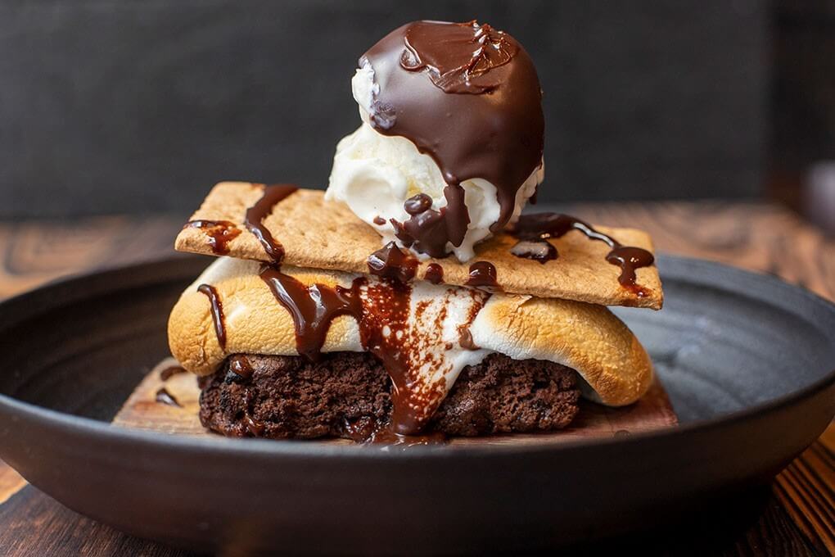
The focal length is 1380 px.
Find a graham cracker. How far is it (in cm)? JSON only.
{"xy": [358, 239], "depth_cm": 36.3}
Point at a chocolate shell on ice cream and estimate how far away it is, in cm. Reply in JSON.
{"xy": [458, 116], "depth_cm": 34.6}
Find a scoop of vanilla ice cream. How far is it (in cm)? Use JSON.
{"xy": [407, 177], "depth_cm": 35.5}
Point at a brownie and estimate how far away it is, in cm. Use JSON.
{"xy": [367, 396], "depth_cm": 36.7}
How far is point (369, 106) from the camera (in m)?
0.354
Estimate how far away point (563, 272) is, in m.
0.361
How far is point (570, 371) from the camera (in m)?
0.372
